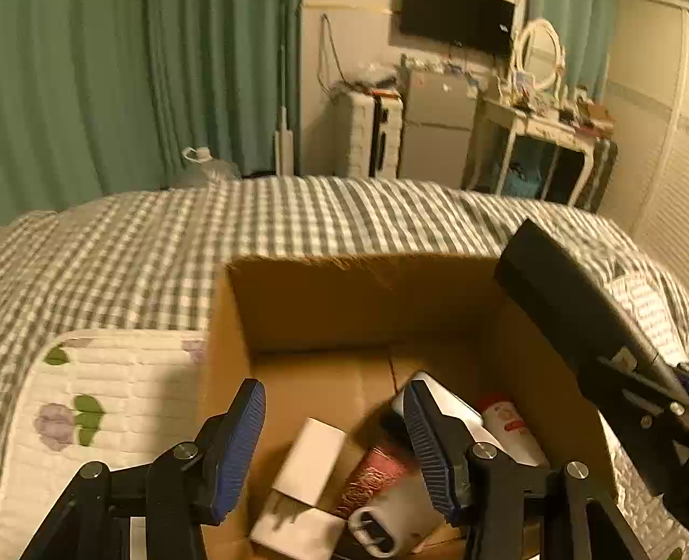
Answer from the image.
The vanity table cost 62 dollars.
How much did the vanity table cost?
62 dollars
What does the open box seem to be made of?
It seems to be made of brown cardboard.
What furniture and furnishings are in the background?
Green curtains, a vanity table with mirror, a dark screen
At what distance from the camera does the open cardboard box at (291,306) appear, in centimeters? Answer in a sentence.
The open cardboard box at (291,306) sits 22.1 centimeters from the camera.
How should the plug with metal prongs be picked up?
By its body, avoiding the prongs.
